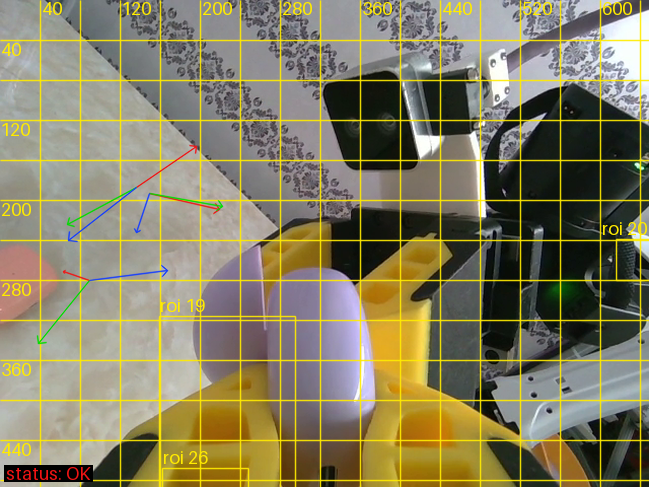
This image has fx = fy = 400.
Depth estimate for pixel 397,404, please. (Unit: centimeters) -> roughly 7.2 cm
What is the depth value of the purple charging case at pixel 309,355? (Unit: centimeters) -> roughly 6.9 cm
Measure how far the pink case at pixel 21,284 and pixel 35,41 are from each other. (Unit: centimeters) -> roughly 37.5 cm
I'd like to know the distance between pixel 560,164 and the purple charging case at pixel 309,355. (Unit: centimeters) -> roughly 18.0 cm
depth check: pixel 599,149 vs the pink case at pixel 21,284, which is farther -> the pink case at pixel 21,284
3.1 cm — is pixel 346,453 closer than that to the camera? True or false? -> false
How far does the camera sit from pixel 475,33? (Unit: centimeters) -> roughly 54.6 cm
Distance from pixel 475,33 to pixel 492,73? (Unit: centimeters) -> roughly 47.3 cm
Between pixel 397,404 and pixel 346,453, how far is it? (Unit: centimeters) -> roughly 1.2 cm
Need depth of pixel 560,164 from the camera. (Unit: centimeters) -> roughly 19.1 cm
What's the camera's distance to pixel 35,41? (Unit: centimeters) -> roughly 48.0 cm
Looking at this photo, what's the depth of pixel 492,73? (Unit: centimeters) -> roughly 15.7 cm
